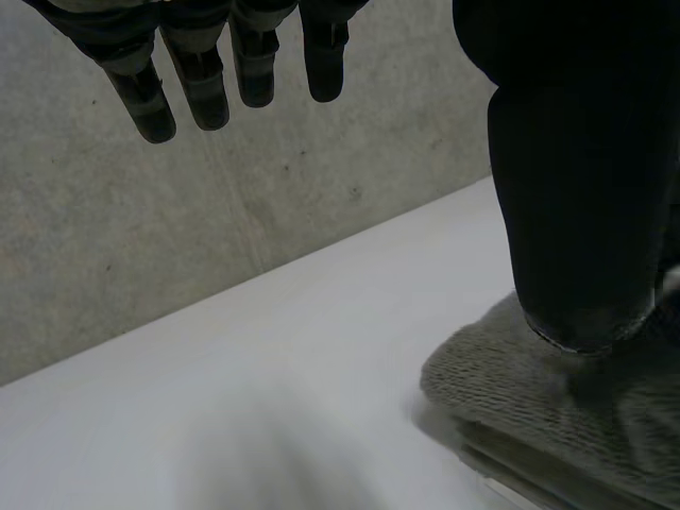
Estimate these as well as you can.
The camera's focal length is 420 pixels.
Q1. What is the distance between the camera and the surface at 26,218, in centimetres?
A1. Its depth is about 54.4 cm.

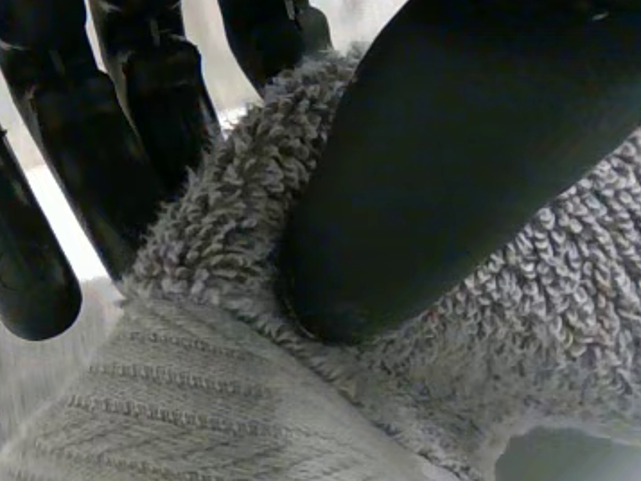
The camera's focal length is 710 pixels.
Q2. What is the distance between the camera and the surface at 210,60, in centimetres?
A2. Its depth is about 66.6 cm.

